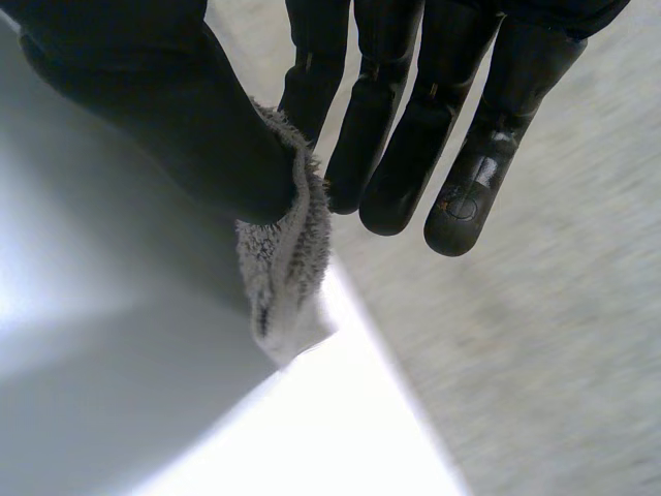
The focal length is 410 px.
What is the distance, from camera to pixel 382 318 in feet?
2.042

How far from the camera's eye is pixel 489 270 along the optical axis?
567 mm

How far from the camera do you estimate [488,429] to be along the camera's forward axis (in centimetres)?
57.3

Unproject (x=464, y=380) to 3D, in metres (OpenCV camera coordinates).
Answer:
(0.198, 0.196, 0.583)

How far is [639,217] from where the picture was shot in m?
0.505

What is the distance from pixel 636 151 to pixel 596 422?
0.351m

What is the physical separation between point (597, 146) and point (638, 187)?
0.071 metres

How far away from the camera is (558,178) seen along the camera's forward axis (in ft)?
1.754

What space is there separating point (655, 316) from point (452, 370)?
259 mm

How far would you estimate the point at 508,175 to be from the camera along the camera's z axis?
0.554 meters

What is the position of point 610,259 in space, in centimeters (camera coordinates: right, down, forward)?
(36.4, 2.0, 51.6)

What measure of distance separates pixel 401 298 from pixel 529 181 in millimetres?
240

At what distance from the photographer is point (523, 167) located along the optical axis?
1.801ft

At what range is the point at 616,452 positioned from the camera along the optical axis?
0.520 m

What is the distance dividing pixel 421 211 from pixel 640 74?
1.027 feet

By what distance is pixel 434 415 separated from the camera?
0.598 meters

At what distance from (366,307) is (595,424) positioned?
13.33 inches

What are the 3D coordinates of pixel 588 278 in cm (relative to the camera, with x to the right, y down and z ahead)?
(34.1, 4.4, 52.6)
